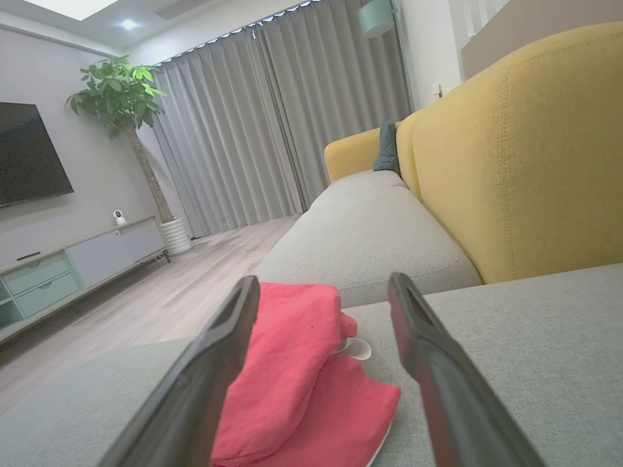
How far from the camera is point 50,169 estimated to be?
2.55 metres

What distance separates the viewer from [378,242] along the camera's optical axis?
76.2cm

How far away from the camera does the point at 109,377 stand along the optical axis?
0.46m

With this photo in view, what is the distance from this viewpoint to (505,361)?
0.27 m

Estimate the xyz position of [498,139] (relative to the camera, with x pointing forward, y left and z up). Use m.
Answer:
(0.496, -0.289, 0.145)

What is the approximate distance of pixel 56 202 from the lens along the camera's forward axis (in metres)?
2.62

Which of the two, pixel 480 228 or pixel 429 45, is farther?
pixel 429 45

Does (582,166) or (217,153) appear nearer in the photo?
(582,166)

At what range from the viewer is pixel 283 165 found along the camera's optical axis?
3.83 metres

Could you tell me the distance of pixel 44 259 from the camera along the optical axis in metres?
2.06

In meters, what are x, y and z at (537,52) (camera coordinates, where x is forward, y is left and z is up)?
(0.467, -0.329, 0.263)

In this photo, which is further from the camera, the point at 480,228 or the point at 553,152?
the point at 480,228

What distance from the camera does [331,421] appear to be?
228mm

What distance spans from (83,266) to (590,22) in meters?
2.84

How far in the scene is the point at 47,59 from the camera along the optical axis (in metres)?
2.86

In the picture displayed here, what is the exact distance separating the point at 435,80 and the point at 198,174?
2.92m

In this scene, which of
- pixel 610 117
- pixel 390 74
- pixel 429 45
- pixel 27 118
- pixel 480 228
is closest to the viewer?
pixel 610 117

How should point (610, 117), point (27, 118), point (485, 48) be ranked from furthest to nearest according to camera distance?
point (27, 118) → point (485, 48) → point (610, 117)

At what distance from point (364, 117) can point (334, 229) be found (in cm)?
293.7

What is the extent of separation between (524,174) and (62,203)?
10.548ft

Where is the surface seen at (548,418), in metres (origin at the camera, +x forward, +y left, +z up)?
(0.207, -0.167, -0.130)

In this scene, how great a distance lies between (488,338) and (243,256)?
2419mm

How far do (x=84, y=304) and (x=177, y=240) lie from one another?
3.639 ft
